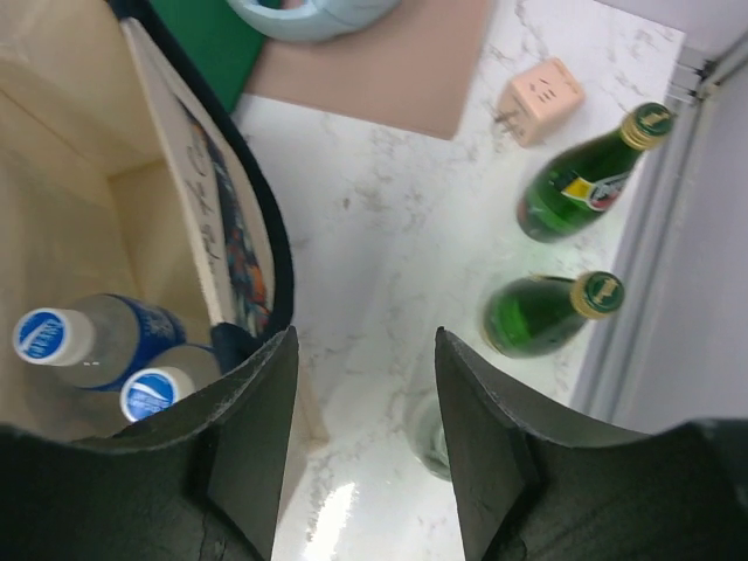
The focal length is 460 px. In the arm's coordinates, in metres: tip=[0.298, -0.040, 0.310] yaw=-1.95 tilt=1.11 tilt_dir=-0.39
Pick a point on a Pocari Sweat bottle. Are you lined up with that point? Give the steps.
Pocari Sweat bottle: pixel (99, 339)
Where the gripper would land if it went straight down: (361, 378)
Error right in the picture: about -0.152 m
Error up in the picture: about 0.016 m
Picture right, in the arm's axes = (cos(yaw), sin(yaw)) = (cos(-1.95), sin(-1.95)) = (-0.370, -0.929)
Picture up, in the arm's axes = (-sin(yaw), cos(yaw)) = (0.929, -0.370)
Move = error right * picture right + error up * picture up = -0.152 * (-0.370, -0.929) + 0.016 * (0.929, -0.370) = (0.071, 0.135) m
Goal = tip + move = (0.298, -0.040) + (0.071, 0.135) = (0.369, 0.095) m
Distance to move = sqrt(0.071^2 + 0.135^2) = 0.153 m
Lined up (within 0.02 m)? 0.153 >= 0.02, so no
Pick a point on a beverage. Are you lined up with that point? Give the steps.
Beverage: pixel (165, 386)
Where the gripper would land if it went straight down: (361, 378)
Error right in the picture: about -0.101 m
Error up in the picture: about -0.011 m
Picture right, in the arm's axes = (cos(yaw), sin(yaw)) = (cos(-1.95), sin(-1.95)) = (-0.370, -0.929)
Picture up, in the arm's axes = (-sin(yaw), cos(yaw)) = (0.929, -0.370)
Move = error right * picture right + error up * picture up = -0.101 * (-0.370, -0.929) + (-0.011) * (0.929, -0.370) = (0.027, 0.098) m
Goal = tip + move = (0.298, -0.040) + (0.027, 0.098) = (0.325, 0.058) m
Distance to move = sqrt(0.027^2 + 0.098^2) = 0.102 m
Lined up (within 0.02 m)? 0.102 >= 0.02, so no
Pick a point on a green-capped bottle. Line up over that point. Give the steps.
Green-capped bottle: pixel (577, 186)
Where the gripper would land if it went straight down: (361, 378)
Error right in the picture: about 0.169 m
Error up in the picture: about 0.143 m
Picture right, in the arm's axes = (cos(yaw), sin(yaw)) = (cos(-1.95), sin(-1.95)) = (-0.370, -0.929)
Picture up, in the arm's axes = (-sin(yaw), cos(yaw)) = (0.929, -0.370)
Move = error right * picture right + error up * picture up = 0.169 * (-0.370, -0.929) + 0.143 * (0.929, -0.370) = (0.070, -0.210) m
Goal = tip + move = (0.298, -0.040) + (0.070, -0.210) = (0.368, -0.250) m
Distance to move = sqrt(0.070^2 + (-0.210)^2) = 0.221 m
Lined up already (within 0.02 m)? 0.221 >= 0.02, so no
